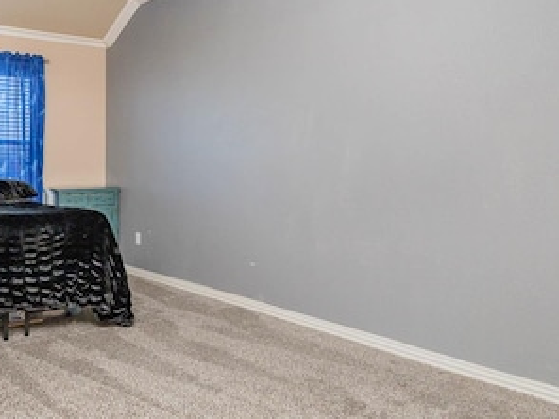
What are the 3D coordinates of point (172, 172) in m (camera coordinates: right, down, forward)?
(-0.98, -0.33, 5.03)

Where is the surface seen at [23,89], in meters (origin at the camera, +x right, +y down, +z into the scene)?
(-2.52, -1.18, 5.24)

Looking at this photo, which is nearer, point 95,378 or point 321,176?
point 95,378

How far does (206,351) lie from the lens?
3.26 metres

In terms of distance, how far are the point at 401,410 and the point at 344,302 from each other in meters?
1.10

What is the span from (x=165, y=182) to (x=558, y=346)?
3340 mm

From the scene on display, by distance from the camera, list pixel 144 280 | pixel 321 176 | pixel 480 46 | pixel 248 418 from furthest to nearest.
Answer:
1. pixel 144 280
2. pixel 321 176
3. pixel 480 46
4. pixel 248 418

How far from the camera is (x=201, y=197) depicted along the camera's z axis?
4728 millimetres

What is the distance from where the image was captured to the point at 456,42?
10.2 ft

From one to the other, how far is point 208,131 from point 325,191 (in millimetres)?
1334

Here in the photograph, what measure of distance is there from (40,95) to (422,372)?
429 centimetres

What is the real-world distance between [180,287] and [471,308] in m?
2.54

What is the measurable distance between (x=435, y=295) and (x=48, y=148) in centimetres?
407

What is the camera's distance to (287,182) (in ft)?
13.1

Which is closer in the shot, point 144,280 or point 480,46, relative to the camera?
point 480,46

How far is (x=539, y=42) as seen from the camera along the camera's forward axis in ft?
9.26

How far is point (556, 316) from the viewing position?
9.31 feet

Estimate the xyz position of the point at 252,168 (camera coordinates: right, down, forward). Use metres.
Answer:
(-0.22, -0.31, 4.26)

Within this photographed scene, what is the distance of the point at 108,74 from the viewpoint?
5879mm

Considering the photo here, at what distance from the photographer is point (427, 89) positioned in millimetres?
3228

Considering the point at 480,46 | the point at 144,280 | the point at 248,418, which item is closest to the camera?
the point at 248,418

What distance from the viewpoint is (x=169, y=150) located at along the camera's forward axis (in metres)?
5.07

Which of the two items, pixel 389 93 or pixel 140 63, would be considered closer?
pixel 389 93
